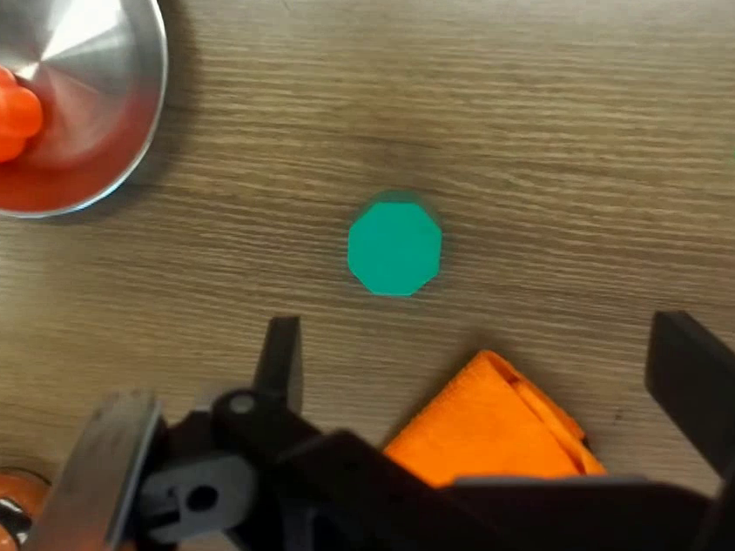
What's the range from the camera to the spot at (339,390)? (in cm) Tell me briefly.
31.3 cm.
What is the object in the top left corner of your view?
It is a shiny metal bowl with something red-orange inside it.
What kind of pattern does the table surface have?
The table has a brown wood-grain pattern with fine streaks.
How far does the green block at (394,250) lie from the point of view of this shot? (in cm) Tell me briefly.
27.3 cm from the camera.
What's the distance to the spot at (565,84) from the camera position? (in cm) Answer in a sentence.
That's 27.3 cm.
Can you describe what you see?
I see a wooden-looking table with a green octagonal block near the middle, a folded orange cloth below it, a metal bowl holding a red-orange object at the top left, part of an orange item at the bottom left, and my black gripper along the bottom.
